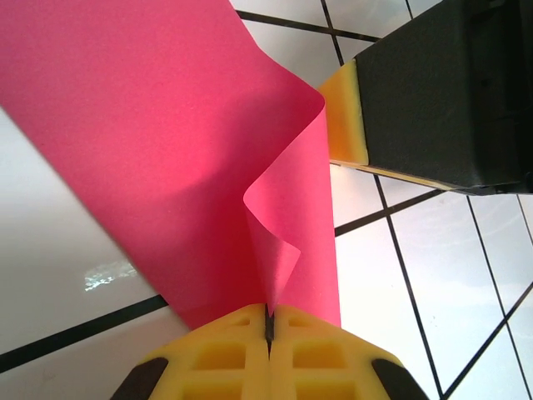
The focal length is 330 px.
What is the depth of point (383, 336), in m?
0.150
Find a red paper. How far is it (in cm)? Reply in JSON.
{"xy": [186, 139], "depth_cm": 11.2}
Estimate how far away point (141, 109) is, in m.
0.105
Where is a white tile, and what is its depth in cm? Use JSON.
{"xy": [454, 291], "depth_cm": 19.5}
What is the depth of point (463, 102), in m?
0.099
